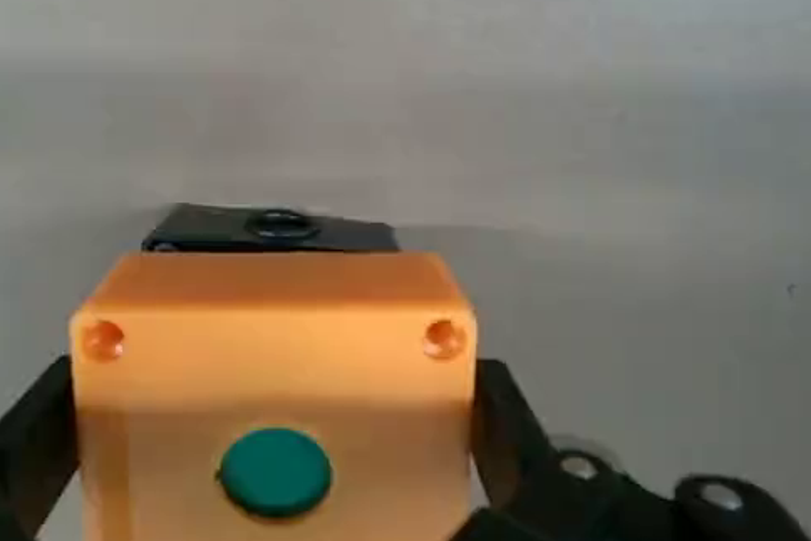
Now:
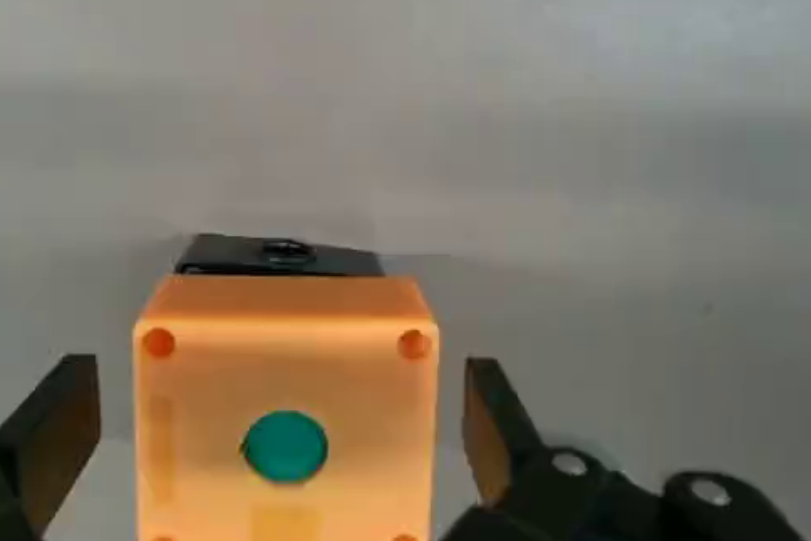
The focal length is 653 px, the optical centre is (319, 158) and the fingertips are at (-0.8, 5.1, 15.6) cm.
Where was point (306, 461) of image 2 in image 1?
[304, 491]
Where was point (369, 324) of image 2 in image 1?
[382, 313]
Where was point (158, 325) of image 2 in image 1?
[104, 318]
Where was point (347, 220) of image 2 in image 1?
[353, 189]
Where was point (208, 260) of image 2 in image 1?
[187, 235]
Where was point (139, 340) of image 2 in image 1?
[81, 337]
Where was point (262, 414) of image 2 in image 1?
[243, 432]
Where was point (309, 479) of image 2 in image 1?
[308, 514]
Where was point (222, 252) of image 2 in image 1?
[205, 225]
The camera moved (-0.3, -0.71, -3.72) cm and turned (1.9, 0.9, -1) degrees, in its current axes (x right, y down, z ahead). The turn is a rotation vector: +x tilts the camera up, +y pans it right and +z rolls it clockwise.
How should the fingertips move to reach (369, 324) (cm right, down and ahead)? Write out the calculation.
Same point in image 1: (382, 313)
Lens distortion: small
Without the rotation = (382, 313) rotated by (-1.9, -0.9, 1) degrees = (369, 337)
Parallax in y = 337 - 324 = 13 px
Pixels from centre = 337 - 158 = 179 px
Depth = (focal length * move down - pixels from centre * move ahead) / parallax = (653 * (-0.71) - 179 * (-3.72)) / 13 = (-463.63 - (-665.88)) / 13 = 202.25 / 13 = 15.6 cm
Right of the camera = (x - centre x) * depth / focal length = (369 - 319) * 15.6 / 653 = 1.2 cm
Down from the camera = (y - centre y) * depth / focal length = (324 - 158) * 15.6 / 653 = 4.0 cm
From the fingertips = (right, down, depth) - fingertips = (1.2, 4.0, 15.6) - (-0.8, 5.1, 15.6) = (2.0, -1.1, 0.0) cm
Between the fingers? maybe
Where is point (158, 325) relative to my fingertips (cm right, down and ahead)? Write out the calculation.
Same point in image 1: (104, 318)
Lens distortion: small
Without the rotation = (104, 318) rotated by (-1.9, -0.9, 1) degrees = (88, 338)
Parallax in x = 88 - 158 = -70 px
Pixels from centre = 88 - 319 = -231 px
Depth = (focal length * move right - pixels from centre * move ahead) / parallax = (653 * (-0.3) - (-231) * (-3.72)) / (-70) = (-195.9 - 859.32) / (-70) = -1055.22 / (-70) = 15.1 cm
Right of the camera = (x - centre x) * depth / focal length = (158 - 319) * 15.1 / 653 = -3.7 cm
Down from the camera = (y - centre y) * depth / focal length = (325 - 158) * 15.1 / 653 = 3.9 cm
From the fingertips = (right, down, depth) - fingertips = (-3.7, 3.9, 15.1) - (-0.8, 5.1, 15.6) = (-2.9, -1.2, -0.5) cm
Between the fingers? maybe
